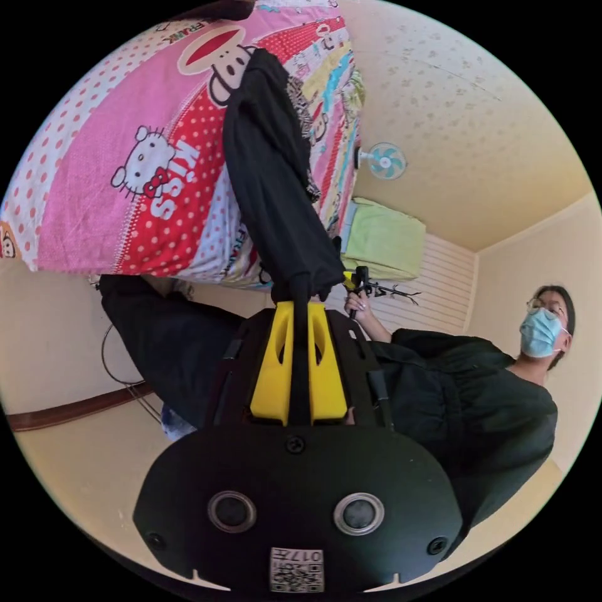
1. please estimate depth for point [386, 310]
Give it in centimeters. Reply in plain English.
Point [386, 310] sits 277 centimeters from the camera.
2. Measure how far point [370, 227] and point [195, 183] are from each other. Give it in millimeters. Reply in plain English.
Point [370, 227] and point [195, 183] sit about 2656 millimeters from each other.
